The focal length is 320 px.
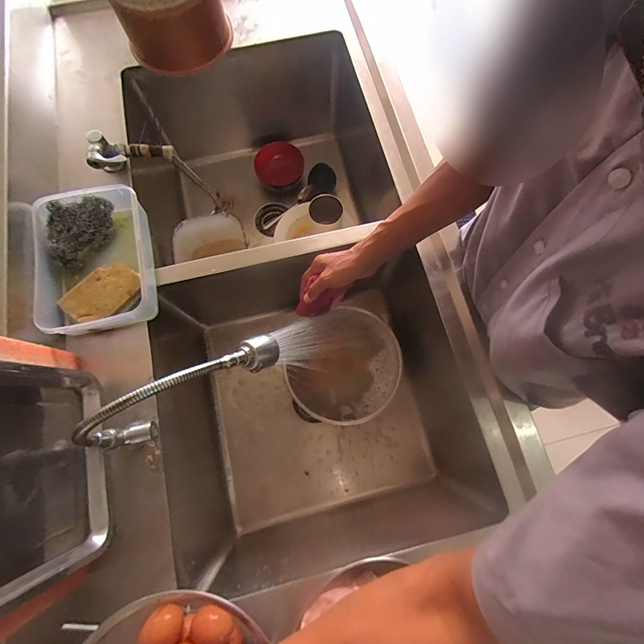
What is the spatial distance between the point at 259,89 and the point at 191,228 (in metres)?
0.429

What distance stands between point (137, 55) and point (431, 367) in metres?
0.936

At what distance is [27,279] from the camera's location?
0.518 metres

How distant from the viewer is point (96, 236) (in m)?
0.570

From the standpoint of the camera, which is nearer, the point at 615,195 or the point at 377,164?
the point at 615,195

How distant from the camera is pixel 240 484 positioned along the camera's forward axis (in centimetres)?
73.0

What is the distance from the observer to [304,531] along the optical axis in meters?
0.652

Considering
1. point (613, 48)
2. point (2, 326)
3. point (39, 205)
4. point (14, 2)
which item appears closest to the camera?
point (613, 48)

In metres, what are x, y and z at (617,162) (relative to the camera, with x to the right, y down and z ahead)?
(0.176, -0.095, 0.193)

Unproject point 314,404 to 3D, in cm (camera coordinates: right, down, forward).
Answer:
(-1.7, 18.0, 70.9)

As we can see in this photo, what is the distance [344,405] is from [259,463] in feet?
0.797

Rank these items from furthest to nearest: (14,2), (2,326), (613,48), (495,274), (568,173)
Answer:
1. (14,2)
2. (2,326)
3. (495,274)
4. (568,173)
5. (613,48)

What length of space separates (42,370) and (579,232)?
0.604 meters

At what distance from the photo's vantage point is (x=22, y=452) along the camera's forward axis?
45.9 centimetres

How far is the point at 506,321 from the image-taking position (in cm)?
30.5

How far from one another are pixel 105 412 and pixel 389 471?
61.8 cm

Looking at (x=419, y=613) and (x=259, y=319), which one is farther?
(x=259, y=319)

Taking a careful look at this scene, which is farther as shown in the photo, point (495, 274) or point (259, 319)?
point (259, 319)

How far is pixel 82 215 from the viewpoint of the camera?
0.558 m

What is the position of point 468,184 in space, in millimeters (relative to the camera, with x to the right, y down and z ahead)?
(207, -194, 460)

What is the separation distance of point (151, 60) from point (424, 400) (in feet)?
3.004

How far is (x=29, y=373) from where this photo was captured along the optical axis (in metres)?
0.414

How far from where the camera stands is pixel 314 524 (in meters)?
0.676
